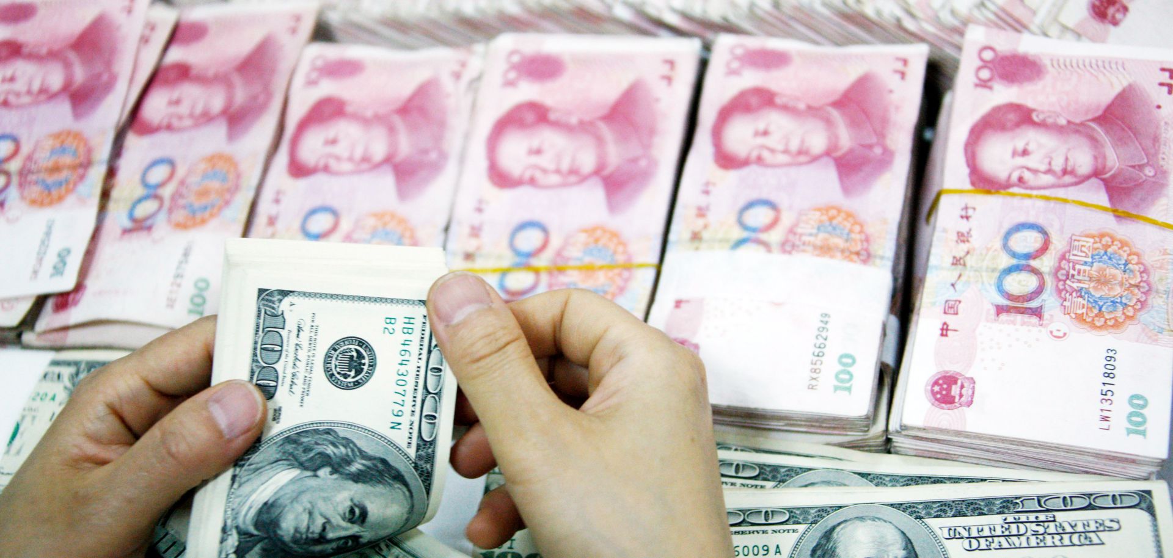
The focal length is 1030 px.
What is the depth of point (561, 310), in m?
0.304
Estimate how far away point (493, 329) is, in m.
0.272
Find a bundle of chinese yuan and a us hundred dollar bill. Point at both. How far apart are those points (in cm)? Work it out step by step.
Bundle of chinese yuan: pixel (793, 229), depth: about 38.0 cm
Us hundred dollar bill: pixel (861, 470), depth: about 34.7 cm
Offset in the image plane: about 8.5 cm
Depth offset = 38.0 - 34.7 = 3.3 cm
Total distance = sqrt(offset in the image plane^2 + depth offset^2) = sqrt(8.5^2 + 3.3^2) = 9.1 cm
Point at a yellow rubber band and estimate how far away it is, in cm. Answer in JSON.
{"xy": [569, 266], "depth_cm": 39.4}
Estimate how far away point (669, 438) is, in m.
0.273
